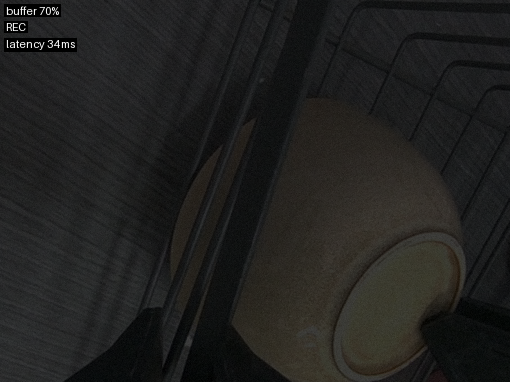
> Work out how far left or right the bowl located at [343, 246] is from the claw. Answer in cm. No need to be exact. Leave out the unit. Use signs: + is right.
5
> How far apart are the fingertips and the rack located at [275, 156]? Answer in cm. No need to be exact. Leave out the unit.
7
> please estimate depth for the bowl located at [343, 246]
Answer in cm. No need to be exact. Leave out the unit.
15
